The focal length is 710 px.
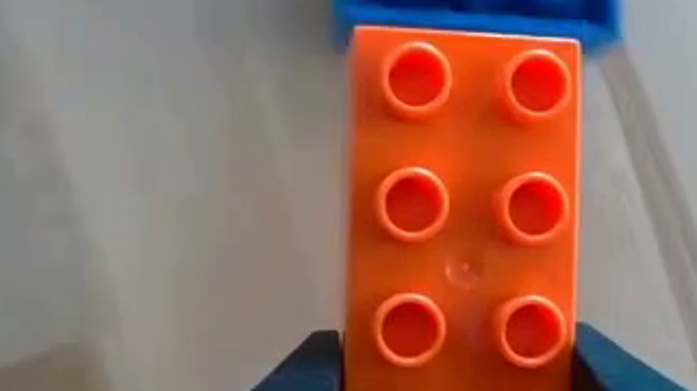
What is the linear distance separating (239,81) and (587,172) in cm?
9.2

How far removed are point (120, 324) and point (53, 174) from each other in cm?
3.7

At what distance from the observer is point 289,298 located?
0.548 ft

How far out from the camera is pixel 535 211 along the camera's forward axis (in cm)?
9.2

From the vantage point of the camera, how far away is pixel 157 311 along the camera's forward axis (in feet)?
0.53

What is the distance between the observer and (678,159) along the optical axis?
0.19m

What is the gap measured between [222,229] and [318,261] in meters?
0.02

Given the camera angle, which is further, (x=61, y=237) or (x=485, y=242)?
(x=61, y=237)

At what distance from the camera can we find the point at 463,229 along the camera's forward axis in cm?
9.1

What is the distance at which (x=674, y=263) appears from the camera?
0.602 feet

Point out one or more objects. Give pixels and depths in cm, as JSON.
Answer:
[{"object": "orange block", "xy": [461, 259], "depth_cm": 9.1}]

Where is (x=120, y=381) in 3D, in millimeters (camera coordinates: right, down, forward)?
(-52, 42, 159)

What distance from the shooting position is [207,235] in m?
0.17

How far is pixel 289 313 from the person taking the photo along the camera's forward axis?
167mm

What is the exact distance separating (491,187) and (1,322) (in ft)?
0.39

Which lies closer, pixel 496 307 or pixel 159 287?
pixel 496 307

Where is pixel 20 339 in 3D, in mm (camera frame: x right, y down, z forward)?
(-73, 32, 157)
